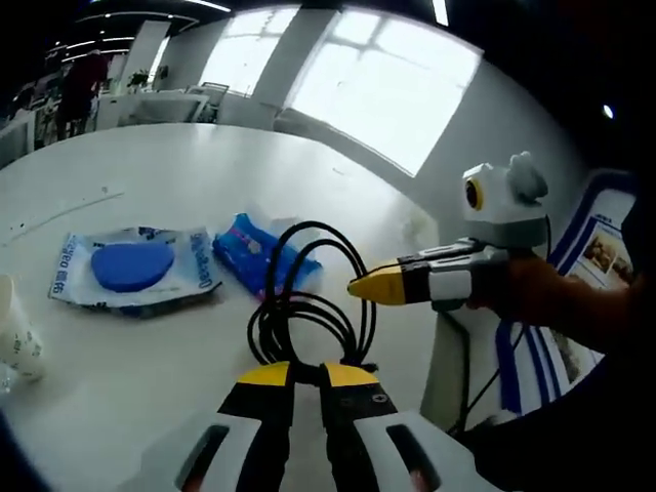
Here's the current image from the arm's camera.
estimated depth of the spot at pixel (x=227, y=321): 21.5 centimeters
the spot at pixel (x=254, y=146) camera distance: 69.1 centimeters
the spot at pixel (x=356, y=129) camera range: 203.9 centimeters
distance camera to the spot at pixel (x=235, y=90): 256.7 centimeters
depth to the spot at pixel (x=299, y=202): 48.2 centimeters
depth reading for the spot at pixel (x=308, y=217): 44.6 centimeters
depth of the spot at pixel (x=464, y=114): 130.1 centimeters
